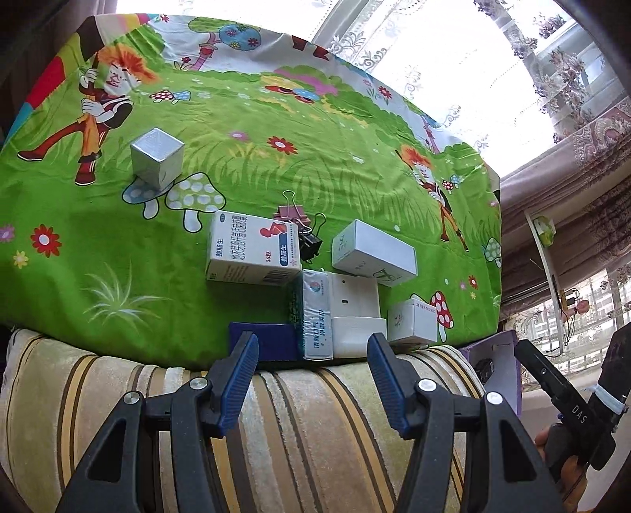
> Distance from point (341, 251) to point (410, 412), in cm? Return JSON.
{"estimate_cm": 18.0}
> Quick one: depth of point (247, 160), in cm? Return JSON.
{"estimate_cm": 24.6}
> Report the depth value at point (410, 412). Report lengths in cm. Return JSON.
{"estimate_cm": 6.6}
